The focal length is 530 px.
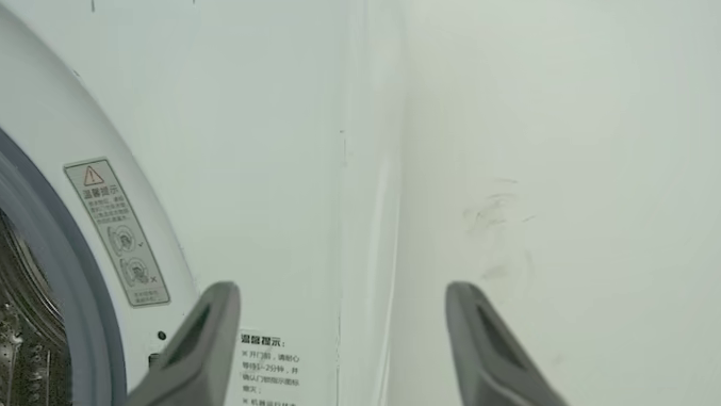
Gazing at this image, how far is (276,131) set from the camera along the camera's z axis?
23.1 cm

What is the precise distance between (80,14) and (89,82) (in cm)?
2.9

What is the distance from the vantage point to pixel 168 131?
0.237 m

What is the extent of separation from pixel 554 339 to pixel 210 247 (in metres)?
0.748

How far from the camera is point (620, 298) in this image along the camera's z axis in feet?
2.711

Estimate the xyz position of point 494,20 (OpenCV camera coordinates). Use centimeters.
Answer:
(19.1, -25.9, 79.5)

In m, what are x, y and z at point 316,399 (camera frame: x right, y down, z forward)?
(-0.022, 0.098, 0.252)

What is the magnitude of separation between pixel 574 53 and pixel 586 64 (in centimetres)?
2.3

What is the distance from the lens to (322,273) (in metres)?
0.240

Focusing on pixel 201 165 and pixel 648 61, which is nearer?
pixel 201 165

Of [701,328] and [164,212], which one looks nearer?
[164,212]

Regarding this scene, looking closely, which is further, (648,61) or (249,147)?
(648,61)

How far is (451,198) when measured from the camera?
846mm

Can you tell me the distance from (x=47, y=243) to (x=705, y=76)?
32.83 inches

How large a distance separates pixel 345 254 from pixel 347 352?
5.8 centimetres

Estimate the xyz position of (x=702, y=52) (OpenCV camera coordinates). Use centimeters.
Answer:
(46.9, -20.5, 75.9)

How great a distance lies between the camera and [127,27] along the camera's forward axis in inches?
9.15

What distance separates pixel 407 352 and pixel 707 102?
58.0 centimetres

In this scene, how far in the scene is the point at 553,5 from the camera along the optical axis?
2.559ft

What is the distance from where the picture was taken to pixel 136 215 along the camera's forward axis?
268mm

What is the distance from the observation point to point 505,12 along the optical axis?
791 millimetres
